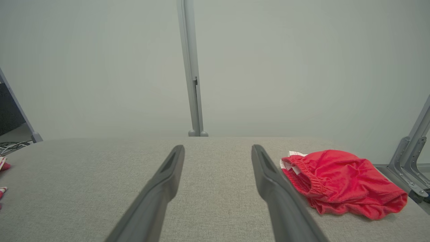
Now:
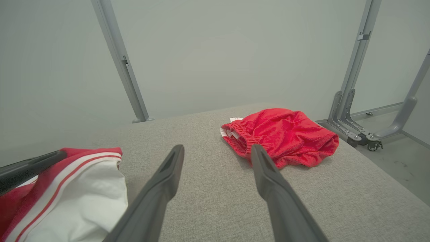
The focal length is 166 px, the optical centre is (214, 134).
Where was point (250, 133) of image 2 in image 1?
[313, 172]
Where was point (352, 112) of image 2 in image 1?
[419, 162]
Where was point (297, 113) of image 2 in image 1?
[363, 161]
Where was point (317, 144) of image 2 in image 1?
[383, 198]
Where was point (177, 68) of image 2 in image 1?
[237, 92]
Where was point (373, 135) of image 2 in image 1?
out of view
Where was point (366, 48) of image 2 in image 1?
out of view
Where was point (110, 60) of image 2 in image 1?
[183, 79]
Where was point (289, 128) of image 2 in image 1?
[353, 175]
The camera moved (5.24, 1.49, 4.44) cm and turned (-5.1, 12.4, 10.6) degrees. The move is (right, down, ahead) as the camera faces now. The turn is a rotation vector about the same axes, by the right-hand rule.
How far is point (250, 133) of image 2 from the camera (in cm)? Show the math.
In image 1: (313, 172)
Lens distortion: small
Without the rotation = (313, 172) rotated by (5.1, -12.4, -10.6) degrees = (272, 140)
Parallax in x = 272 - 250 = 22 px
Pixels from centre = 272 - 214 = 58 px
Depth = (focal length * move right - pixels from centre * move ahead) / parallax = (166 * 5.24 - 58 * 4.44) / 22 = (869.84 - 257.52) / 22 = 612.32 / 22 = 27.8 cm
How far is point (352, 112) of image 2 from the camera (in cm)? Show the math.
In image 1: (419, 162)
Lens distortion: too large to triangulate
Depth: about 91.9 cm
